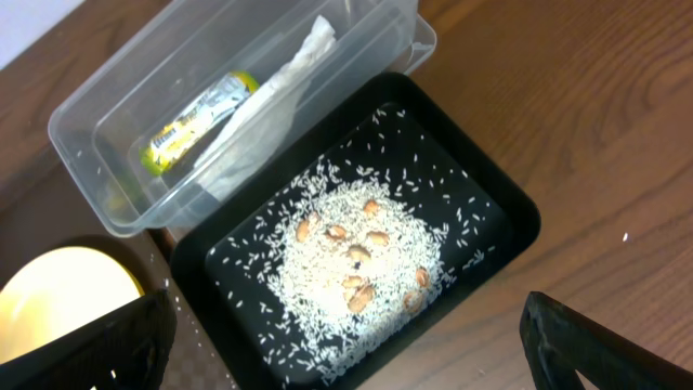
The black tray at (388, 117) sits 0.27m from the gripper's fingertips.
